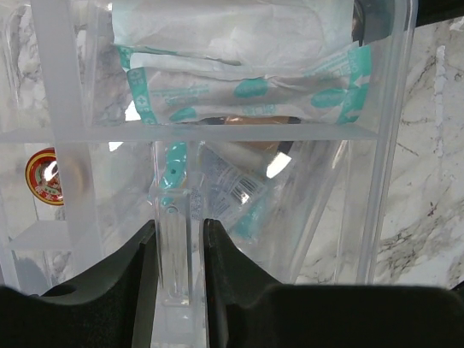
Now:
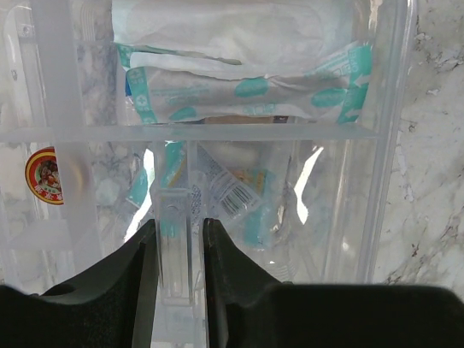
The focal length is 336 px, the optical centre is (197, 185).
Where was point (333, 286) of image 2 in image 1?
on the gripper
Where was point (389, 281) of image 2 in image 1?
[398, 238]
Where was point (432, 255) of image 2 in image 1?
[449, 218]
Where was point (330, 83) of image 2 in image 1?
moved
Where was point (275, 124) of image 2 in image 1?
moved
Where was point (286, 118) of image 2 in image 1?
moved
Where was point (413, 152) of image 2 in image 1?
[453, 103]
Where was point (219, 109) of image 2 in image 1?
moved
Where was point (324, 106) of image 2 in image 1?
moved
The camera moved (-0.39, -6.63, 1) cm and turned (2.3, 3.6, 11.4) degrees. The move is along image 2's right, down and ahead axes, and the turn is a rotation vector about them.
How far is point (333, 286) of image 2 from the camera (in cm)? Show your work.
In image 1: it moves with the camera, so can't triangulate
Depth ≈ 3.4 cm
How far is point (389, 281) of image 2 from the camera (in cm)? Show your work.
In image 1: (398, 238)
Lens distortion: small
Corrected for the turn = (398, 238) rotated by (-2.3, -3.6, -11.4) degrees = (379, 212)
Disparity in y = 212 - 281 = -69 px
Pixels from centre = 212 - 185 = 27 px
Depth = (focal length · move down - pixels from centre · move ahead) / disparity = (336 · (-6.63) - 27 · 1) / (-69) = (-2227.68 - 27) / (-69) = -2254.68 / (-69) = 32.7 cm
